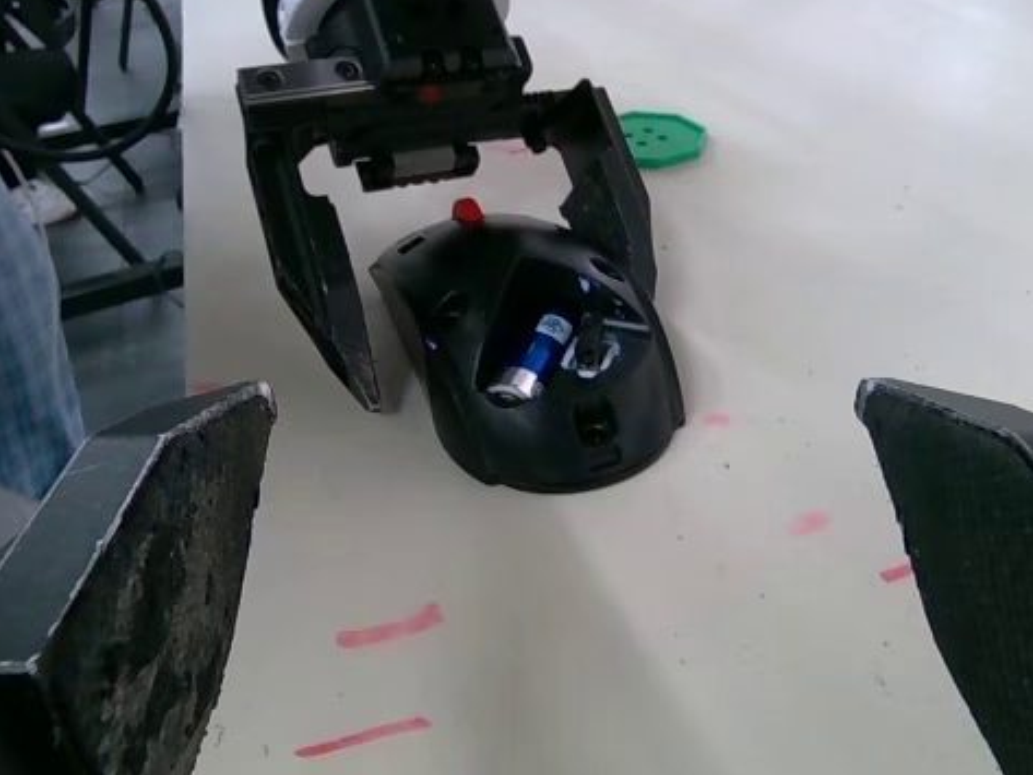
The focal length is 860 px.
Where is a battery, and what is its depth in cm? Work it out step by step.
Pixel: (520, 383)
Edge pixels: (506, 401), (567, 321)
Apparent span = sqrt((567 - 506)^2 + (401 - 321)^2) = 101 px
Real span: about 2.4 cm
Distance from the camera = focal length * real span / apparent span = 860 * 2.4 / 101 = 20.4 cm
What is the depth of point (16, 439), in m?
0.927
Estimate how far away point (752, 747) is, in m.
0.131
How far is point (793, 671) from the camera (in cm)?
14.2
